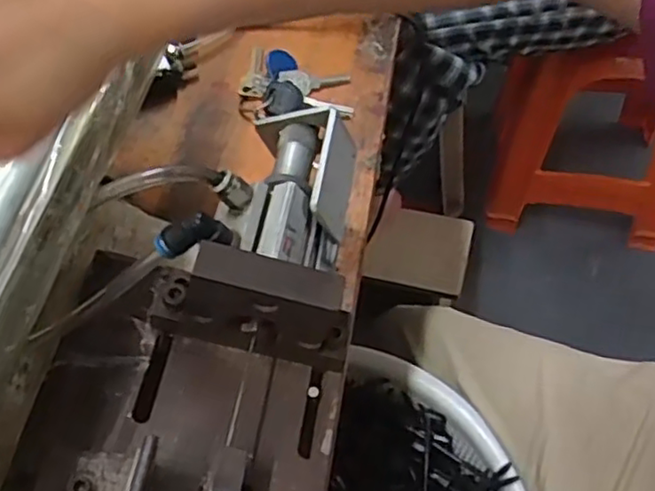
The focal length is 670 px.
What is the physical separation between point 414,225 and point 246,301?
804 mm

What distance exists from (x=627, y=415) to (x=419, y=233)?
62.6 centimetres

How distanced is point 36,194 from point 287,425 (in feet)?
0.545

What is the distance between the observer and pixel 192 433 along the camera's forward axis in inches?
13.19

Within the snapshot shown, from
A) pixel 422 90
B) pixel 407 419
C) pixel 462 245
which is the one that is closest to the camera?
pixel 407 419

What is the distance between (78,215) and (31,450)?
0.363 ft

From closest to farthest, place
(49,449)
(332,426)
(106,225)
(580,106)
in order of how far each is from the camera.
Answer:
(49,449) → (332,426) → (106,225) → (580,106)

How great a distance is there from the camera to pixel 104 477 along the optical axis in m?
0.313

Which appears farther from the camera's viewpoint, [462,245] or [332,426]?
[462,245]

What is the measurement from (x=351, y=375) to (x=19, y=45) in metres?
0.451

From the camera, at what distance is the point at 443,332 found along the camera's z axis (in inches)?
25.47

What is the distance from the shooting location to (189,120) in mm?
516

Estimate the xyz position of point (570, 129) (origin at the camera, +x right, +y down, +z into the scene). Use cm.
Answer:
(54.5, -26.0, 148.0)

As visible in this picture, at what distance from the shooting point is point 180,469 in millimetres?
327

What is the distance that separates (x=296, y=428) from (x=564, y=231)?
3.433 feet

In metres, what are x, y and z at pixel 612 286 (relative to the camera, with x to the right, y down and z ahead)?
(0.561, 0.080, 1.296)

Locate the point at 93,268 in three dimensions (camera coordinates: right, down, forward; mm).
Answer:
(-127, 13, 370)

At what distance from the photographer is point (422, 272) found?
109.2 centimetres

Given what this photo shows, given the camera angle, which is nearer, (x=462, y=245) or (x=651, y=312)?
(x=462, y=245)

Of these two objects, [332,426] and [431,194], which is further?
[431,194]

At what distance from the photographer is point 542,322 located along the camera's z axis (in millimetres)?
1337

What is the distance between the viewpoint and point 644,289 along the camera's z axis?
128.5 centimetres

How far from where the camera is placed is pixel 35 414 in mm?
322
